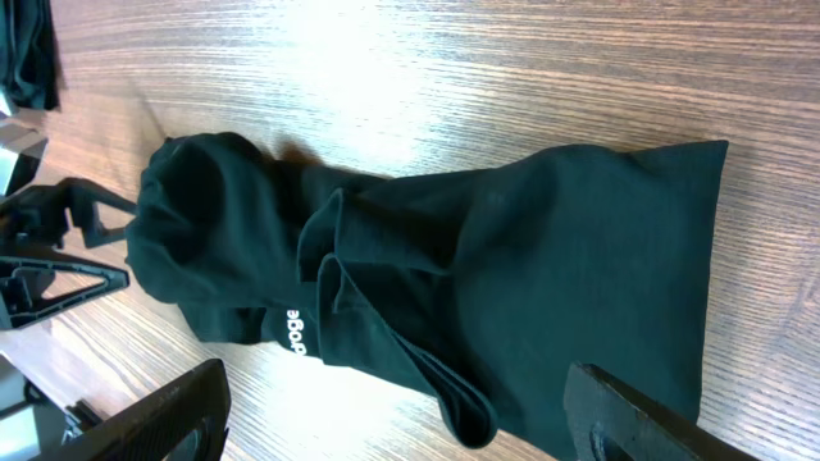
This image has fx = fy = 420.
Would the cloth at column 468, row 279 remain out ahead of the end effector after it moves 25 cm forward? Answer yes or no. No
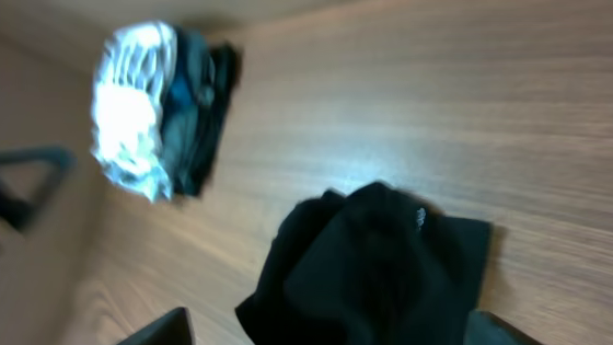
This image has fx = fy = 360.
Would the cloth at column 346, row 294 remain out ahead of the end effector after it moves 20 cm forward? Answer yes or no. No
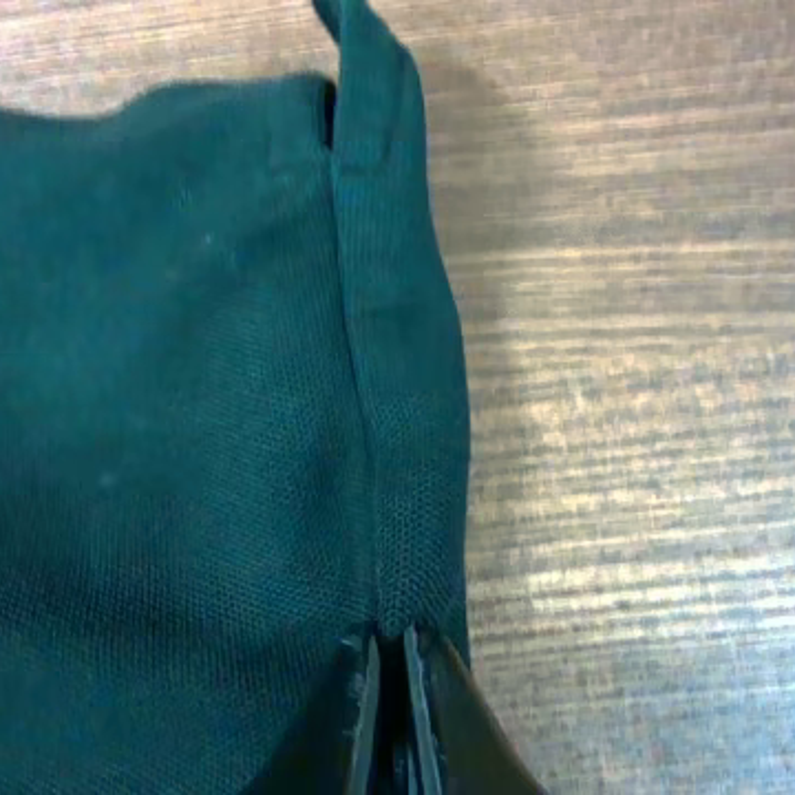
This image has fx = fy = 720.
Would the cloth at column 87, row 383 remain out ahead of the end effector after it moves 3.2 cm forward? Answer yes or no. Yes
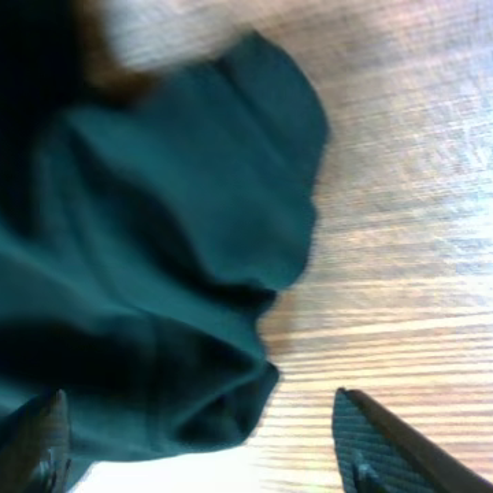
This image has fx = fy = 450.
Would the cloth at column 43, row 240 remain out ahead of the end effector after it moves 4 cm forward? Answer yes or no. Yes
